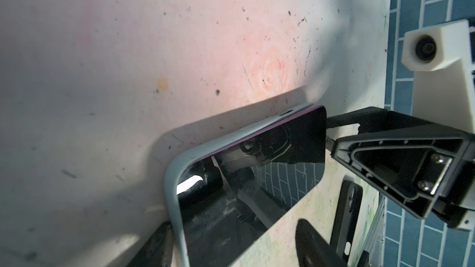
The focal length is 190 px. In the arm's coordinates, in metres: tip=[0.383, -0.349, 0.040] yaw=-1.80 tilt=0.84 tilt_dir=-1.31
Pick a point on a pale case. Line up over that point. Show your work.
Pale case: pixel (172, 198)
Spot straight below the gripper: (216, 218)
Error right in the image ≈ -0.023 m
Error up in the image ≈ 0.017 m
Image right, in the arm's axes = (cos(yaw), sin(yaw)) = (cos(-1.80), sin(-1.80)) = (-0.227, -0.974)
Image up, in the arm's axes = (-sin(yaw), cos(yaw)) = (0.974, -0.227)
Move = error right * image right + error up * image up = -0.023 * (-0.227, -0.974) + 0.017 * (0.974, -0.227) = (0.022, 0.019) m
Goal = tip + move = (0.383, -0.349) + (0.022, 0.019) = (0.405, -0.330) m
Distance to move = sqrt(0.022^2 + 0.019^2) = 0.029 m
Lined up to begin with (within 0.02 m)? 0.029 >= 0.02, so no
